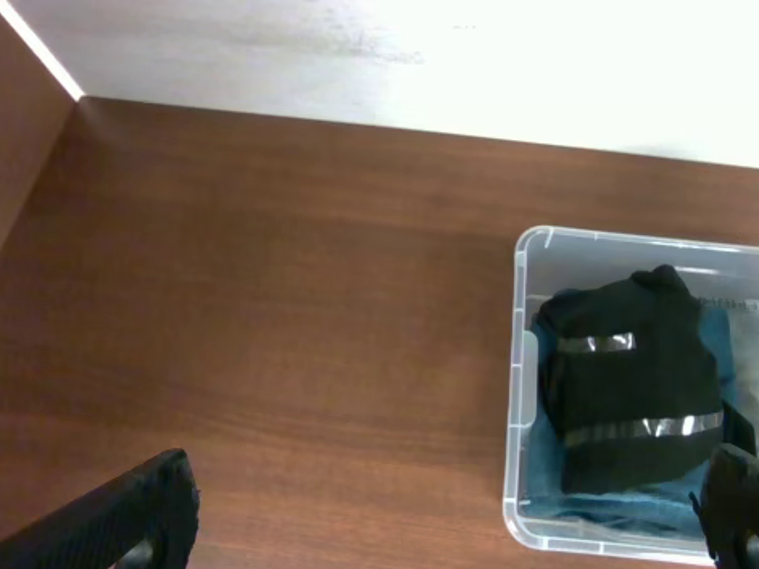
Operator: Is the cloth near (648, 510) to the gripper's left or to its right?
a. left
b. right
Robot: b
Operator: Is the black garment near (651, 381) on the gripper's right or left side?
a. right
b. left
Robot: a
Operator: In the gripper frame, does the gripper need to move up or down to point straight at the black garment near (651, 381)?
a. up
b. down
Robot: b
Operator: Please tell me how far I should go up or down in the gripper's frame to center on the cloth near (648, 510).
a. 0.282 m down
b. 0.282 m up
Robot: a
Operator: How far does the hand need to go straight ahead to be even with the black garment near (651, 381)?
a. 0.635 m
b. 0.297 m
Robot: b
